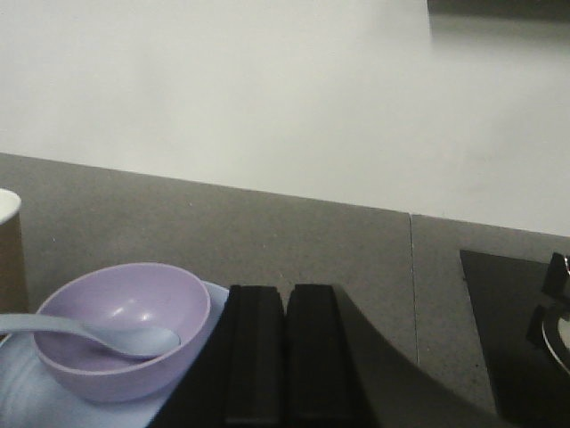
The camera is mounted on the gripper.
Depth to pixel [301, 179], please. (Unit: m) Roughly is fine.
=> 0.72 m
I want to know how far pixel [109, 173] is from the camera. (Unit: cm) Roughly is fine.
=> 78 cm
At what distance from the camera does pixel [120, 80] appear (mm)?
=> 727 mm
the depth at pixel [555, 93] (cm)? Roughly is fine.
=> 58 cm
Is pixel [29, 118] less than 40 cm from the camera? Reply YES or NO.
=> NO
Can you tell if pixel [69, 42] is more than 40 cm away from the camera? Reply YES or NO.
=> YES
